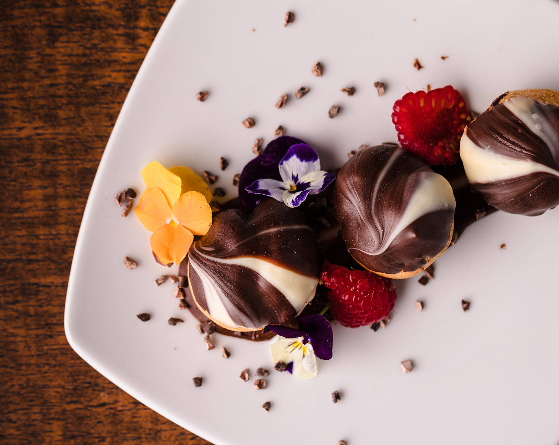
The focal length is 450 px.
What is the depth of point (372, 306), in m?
0.13
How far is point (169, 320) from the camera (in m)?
0.14
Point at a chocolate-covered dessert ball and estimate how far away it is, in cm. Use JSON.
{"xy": [254, 267], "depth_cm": 12.0}
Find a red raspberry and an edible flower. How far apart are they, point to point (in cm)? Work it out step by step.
Red raspberry: pixel (431, 124), depth ≈ 12.9 cm
Edible flower: pixel (173, 210), depth ≈ 12.9 cm
Offset across the image ≈ 7.8 cm
Depth offset = 12.9 − 12.9 = 0.0 cm
Straight-line distance = √(offset across the image² + depth offset²) = √(7.8² + 0.0²) = 7.8 cm
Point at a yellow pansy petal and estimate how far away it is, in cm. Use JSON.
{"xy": [162, 181], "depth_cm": 13.3}
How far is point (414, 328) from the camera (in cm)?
14.3
